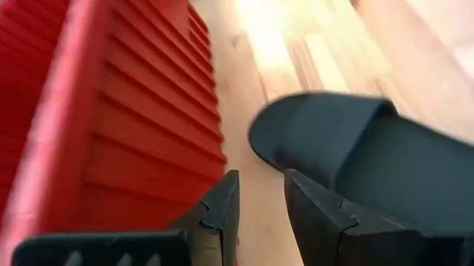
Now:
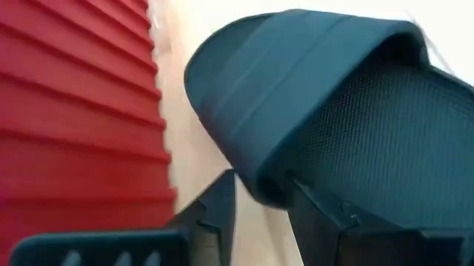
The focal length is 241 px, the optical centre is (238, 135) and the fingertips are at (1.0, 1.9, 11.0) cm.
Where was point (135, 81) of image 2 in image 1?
[206, 126]
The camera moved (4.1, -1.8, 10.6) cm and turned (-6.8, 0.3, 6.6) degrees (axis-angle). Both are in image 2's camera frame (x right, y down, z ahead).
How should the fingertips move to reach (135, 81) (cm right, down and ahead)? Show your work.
Match in image 1: (206, 126)
Lens distortion: small
Corrected for the turn = (206, 126) rotated by (6.8, -0.3, -6.6) degrees = (202, 101)
Shift in x = 202 - 135 = 67 px
Pixels from centre = 202 - 238 = -36 px
Depth = (focal length · move right - pixels from centre · move ahead) / shift = (241 · 4.1 - (-36) · 10.6) / 67 = (988.1 - (-381.6)) / 67 = 1369.7 / 67 = 20.4 cm
Right of the camera ≈ -8.9 cm
Down from the camera ≈ -4.6 cm
Offset = (right, down, depth) - fingertips = (-8.9, -4.6, 20.4) - (1.0, 1.9, 11.0) = (-9.9, -6.5, 9.4) cm
Between the fingers? no
